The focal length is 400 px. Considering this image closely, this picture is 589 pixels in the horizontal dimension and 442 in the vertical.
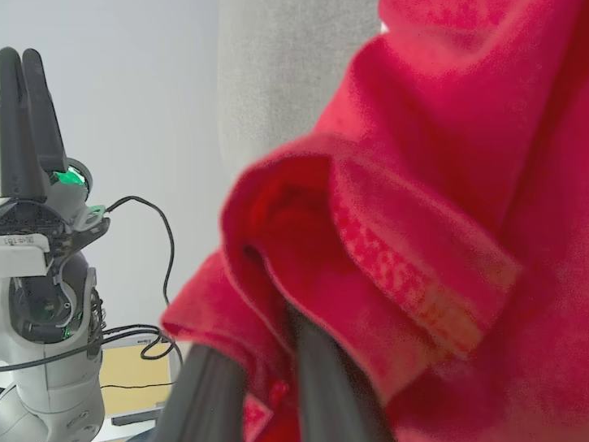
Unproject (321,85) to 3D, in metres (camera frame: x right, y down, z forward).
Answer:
(0.016, -0.084, 0.246)

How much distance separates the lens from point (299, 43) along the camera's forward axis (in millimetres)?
267

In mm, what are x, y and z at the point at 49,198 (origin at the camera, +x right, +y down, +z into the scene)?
(-148, -14, 228)

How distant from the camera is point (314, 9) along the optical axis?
0.245 meters

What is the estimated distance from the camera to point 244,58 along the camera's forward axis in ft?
1.243

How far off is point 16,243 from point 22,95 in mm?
83

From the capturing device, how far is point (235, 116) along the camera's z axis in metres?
0.426

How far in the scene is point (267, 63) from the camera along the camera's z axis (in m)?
0.323

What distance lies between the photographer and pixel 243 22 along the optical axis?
377 mm

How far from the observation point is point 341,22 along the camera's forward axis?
0.218m

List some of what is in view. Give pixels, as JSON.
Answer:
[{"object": "garment", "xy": [561, 177]}]

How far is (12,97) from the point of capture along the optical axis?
204 mm
